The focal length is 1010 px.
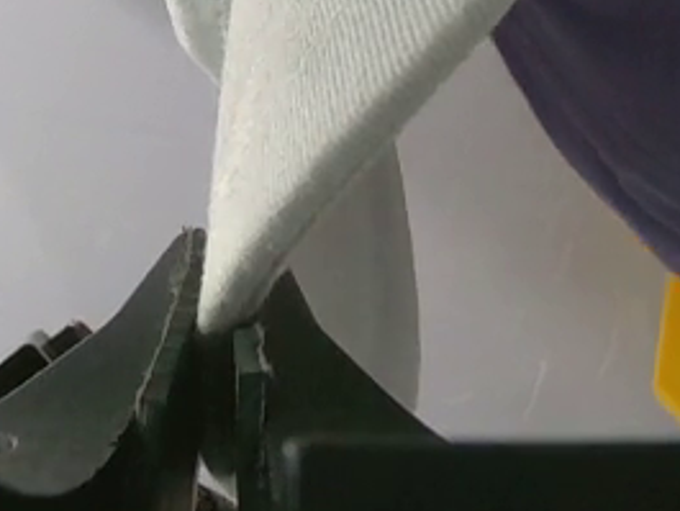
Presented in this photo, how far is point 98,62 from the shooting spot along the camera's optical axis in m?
0.98

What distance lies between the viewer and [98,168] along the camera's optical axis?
3.244 ft

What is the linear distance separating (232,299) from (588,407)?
0.88m

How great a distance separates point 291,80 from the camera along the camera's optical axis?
11.7cm

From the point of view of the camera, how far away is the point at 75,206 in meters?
0.99

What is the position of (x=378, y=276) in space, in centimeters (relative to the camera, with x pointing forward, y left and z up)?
(18.2, -0.7, -0.3)

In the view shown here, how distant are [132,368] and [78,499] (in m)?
0.05

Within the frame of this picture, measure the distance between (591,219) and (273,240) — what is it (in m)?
0.85

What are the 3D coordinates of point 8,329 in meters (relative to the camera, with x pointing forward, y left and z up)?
(1.007, 0.335, -0.074)

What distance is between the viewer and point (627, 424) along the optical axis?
93.9cm

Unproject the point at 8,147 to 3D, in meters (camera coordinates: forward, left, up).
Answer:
(1.001, 0.339, 0.110)

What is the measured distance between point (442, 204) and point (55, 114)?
1.302 ft

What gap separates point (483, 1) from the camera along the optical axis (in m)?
0.10

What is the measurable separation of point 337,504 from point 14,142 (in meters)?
1.03

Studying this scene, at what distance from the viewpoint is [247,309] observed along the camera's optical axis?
0.11 m

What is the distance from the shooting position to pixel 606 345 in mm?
939

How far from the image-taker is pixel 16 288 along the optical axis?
100.4 cm
